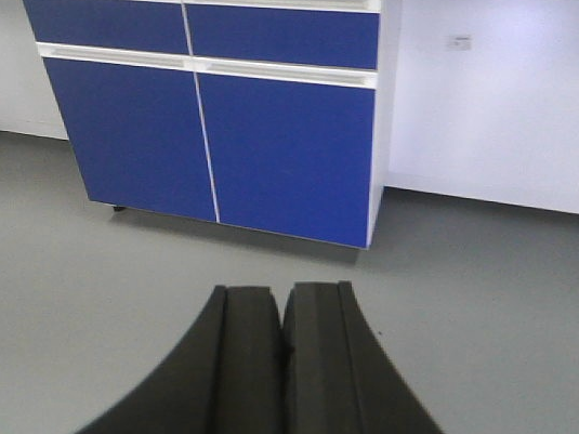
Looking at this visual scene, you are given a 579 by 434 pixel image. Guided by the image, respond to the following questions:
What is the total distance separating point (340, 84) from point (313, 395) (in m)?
1.003

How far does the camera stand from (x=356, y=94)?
1.045 m

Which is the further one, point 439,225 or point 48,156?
point 48,156

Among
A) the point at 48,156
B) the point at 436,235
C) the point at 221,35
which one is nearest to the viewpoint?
the point at 221,35

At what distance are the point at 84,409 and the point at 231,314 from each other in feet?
3.625

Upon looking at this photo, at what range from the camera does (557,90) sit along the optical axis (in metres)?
1.264

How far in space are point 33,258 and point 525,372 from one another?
1.228m

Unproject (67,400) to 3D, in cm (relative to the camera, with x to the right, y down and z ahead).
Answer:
(-44.4, 36.8, 109.3)

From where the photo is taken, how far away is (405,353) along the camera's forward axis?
1164 millimetres

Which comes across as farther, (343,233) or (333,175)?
(343,233)

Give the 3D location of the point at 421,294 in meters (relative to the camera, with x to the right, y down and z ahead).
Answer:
(0.314, 0.185, 1.291)

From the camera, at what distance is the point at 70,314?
1277 millimetres

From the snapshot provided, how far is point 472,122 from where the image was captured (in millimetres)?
1376

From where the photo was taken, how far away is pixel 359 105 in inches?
41.68

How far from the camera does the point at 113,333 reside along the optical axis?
1.225 m

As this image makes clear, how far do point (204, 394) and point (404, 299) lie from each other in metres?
1.243

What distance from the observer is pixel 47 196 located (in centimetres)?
166.3

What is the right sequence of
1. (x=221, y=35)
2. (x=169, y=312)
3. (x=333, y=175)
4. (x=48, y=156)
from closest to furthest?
(x=221, y=35)
(x=333, y=175)
(x=169, y=312)
(x=48, y=156)

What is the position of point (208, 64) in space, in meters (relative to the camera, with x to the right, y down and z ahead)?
(-0.169, -0.318, 1.094)

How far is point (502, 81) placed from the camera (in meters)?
1.287

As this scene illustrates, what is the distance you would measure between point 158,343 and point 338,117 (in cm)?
62.9

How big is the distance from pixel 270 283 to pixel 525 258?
0.645m

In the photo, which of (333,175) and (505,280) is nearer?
(333,175)
